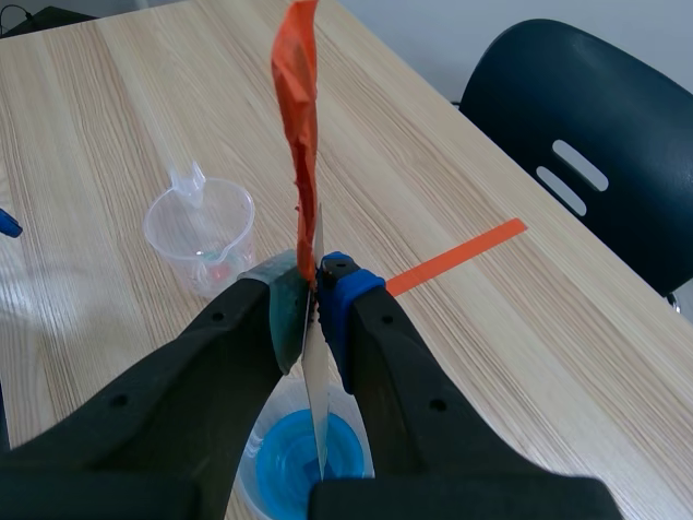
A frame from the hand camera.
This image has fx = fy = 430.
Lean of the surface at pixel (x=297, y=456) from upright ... 81°
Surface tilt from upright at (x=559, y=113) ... 23°
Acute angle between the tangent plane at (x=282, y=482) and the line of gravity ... 78°
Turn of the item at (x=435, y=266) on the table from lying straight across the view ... 29°
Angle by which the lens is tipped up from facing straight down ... 33°
